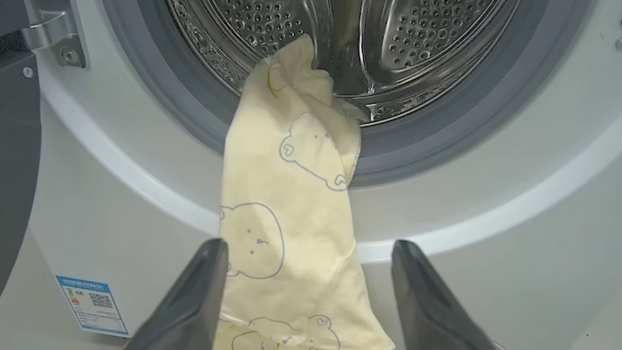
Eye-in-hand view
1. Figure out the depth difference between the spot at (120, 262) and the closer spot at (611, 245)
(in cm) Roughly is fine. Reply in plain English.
The gap is 9 cm.
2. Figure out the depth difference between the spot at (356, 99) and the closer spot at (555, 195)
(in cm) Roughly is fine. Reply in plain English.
The gap is 6 cm.
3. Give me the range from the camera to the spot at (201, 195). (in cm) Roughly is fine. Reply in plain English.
The depth is 40 cm.
